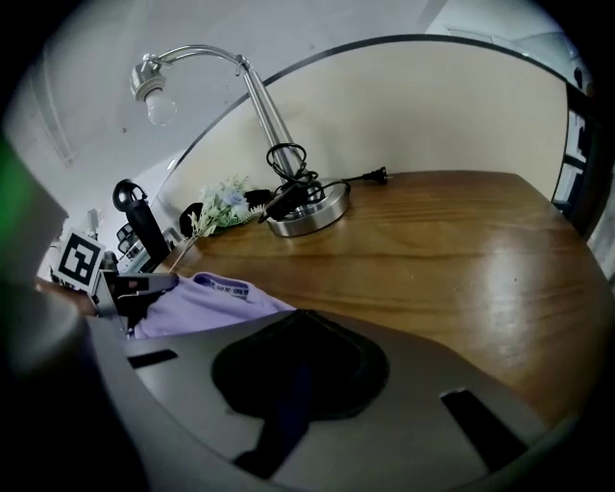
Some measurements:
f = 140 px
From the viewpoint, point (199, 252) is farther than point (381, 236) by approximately 15.0 centimeters.
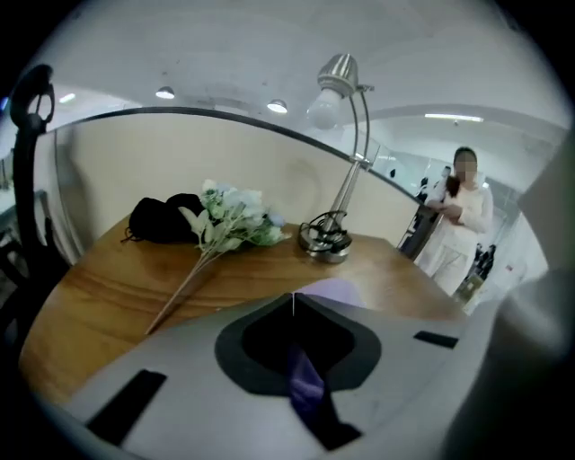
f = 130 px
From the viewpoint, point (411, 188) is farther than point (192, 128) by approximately 222.7 centimeters.
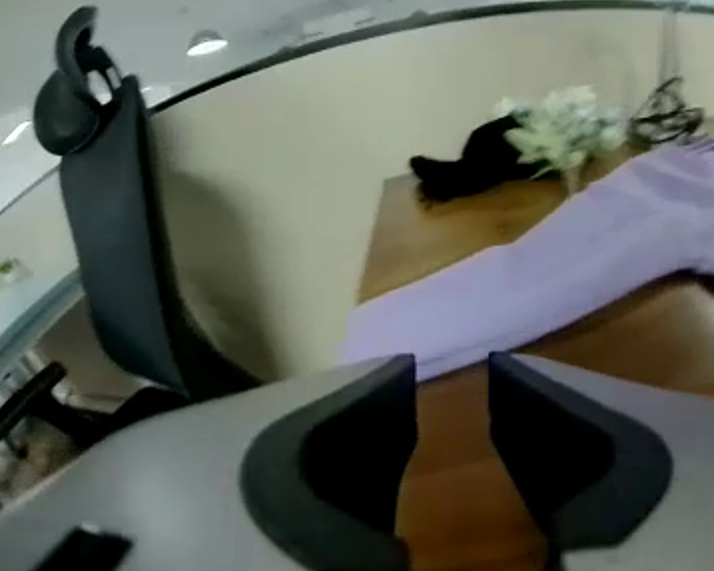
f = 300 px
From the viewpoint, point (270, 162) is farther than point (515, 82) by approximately 16.9 centimeters.
